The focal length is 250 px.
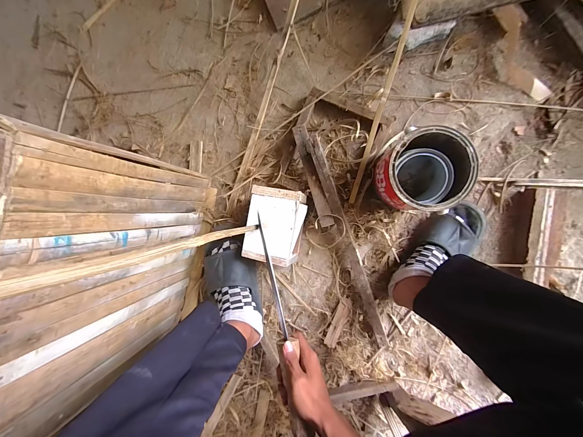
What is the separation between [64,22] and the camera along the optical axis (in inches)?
29.87

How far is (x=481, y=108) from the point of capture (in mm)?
577

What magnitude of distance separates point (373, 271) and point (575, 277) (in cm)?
44.7

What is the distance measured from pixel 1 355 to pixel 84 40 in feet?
2.837

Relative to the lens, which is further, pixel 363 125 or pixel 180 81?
pixel 180 81

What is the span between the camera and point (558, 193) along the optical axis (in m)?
0.545

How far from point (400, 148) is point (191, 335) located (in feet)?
1.586

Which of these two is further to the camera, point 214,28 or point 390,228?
point 214,28

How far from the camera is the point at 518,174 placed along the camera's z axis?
1.937 ft

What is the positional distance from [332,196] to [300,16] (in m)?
0.462

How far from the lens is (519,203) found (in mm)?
574

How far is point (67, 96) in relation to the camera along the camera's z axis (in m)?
0.747

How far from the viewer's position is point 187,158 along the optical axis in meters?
0.692

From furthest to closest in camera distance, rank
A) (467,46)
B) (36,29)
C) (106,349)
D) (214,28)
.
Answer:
(36,29)
(214,28)
(467,46)
(106,349)

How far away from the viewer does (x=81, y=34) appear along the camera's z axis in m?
0.744

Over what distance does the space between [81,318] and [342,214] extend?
493 mm

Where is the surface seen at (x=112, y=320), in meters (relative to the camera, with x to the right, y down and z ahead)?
(-0.300, 0.171, 0.426)

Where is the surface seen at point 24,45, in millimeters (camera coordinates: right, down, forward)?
(-813, -528, 774)

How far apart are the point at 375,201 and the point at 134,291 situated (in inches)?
21.30

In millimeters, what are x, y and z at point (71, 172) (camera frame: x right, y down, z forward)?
(-260, -54, 299)

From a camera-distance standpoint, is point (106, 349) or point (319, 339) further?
point (319, 339)

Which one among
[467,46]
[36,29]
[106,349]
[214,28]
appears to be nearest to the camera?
[106,349]

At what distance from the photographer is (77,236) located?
1.075 ft
